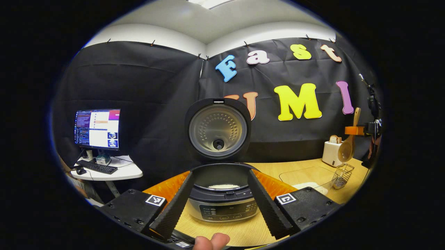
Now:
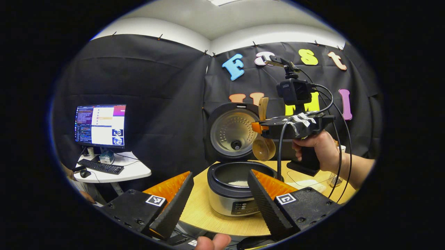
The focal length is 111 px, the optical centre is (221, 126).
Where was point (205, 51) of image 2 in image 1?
[199, 55]
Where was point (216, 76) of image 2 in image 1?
[210, 79]
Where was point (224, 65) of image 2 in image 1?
[217, 67]
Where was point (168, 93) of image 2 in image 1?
[162, 97]
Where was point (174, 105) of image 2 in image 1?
[168, 109]
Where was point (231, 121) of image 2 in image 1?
[210, 118]
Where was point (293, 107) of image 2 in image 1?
[289, 103]
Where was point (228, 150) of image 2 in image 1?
[211, 150]
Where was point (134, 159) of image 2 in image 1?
[130, 161]
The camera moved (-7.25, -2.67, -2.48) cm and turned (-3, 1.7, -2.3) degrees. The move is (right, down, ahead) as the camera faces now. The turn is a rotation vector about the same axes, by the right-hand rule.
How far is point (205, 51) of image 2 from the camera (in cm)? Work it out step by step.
In image 1: (199, 55)
Lens distortion: too large to triangulate
Depth ≈ 105.3 cm
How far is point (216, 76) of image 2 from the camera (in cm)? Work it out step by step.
In image 1: (210, 79)
Lens distortion: too large to triangulate
Depth ≈ 104.5 cm
